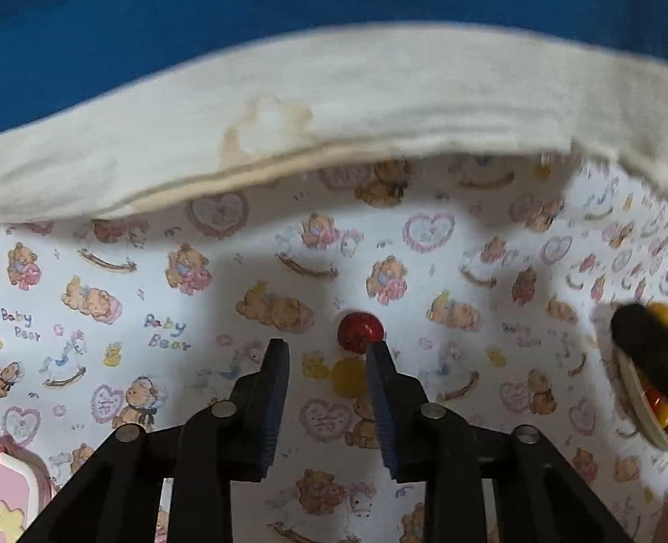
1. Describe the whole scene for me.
A black two-finger gripper is reaching over a white surface printed with teddy bears, hearts and rocking horses. A shiny red round item and a yellow round one sit between the fingertips, and a blue and white fabric with a brownish stain hangs across the top. Part of a pink item shows at the lower left, and a container with red and yellow items is partly visible at the right edge.
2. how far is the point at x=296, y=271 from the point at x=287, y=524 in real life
14.8 cm
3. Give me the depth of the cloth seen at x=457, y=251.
21.8 cm
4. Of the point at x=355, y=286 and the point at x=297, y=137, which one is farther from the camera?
the point at x=355, y=286
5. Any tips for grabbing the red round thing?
Close the fingers slowly with light force, since it looks smooth and could roll or get squashed.
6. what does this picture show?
A wrist-camera view of a black gripper over a bear-print surface, with small round items near its fingertips, fabric across the top and other objects cut off at the sides.
